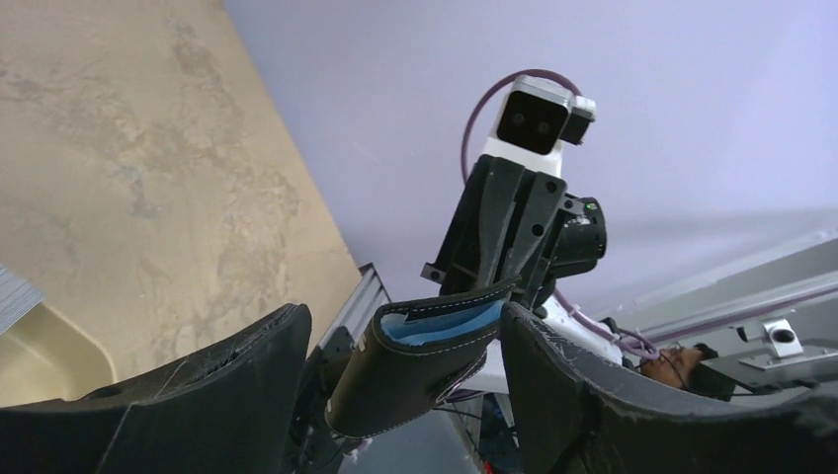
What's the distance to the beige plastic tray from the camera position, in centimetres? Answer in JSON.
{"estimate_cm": 28.6}
